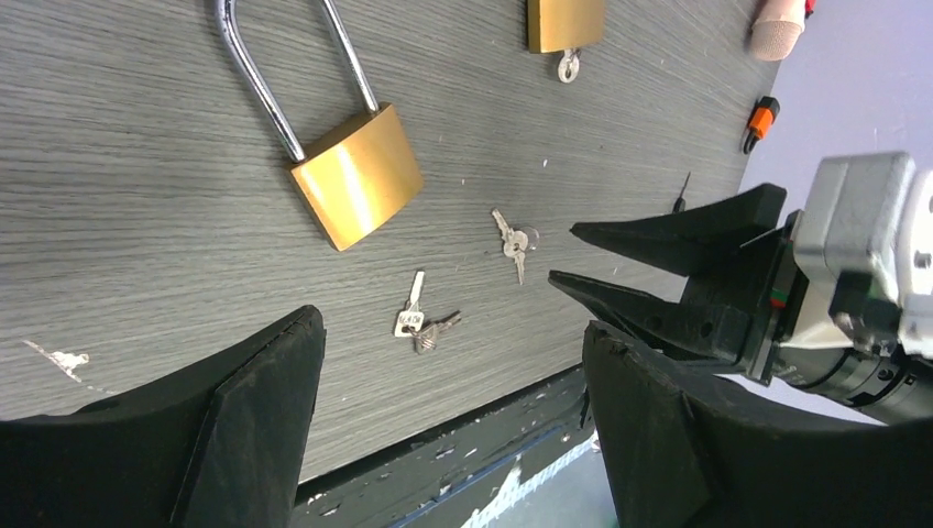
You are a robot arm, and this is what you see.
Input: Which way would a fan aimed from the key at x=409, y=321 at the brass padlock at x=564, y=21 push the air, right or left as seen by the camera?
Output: right
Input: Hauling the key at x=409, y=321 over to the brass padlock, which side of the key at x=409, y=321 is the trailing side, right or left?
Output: left
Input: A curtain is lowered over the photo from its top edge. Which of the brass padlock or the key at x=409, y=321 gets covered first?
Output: the brass padlock
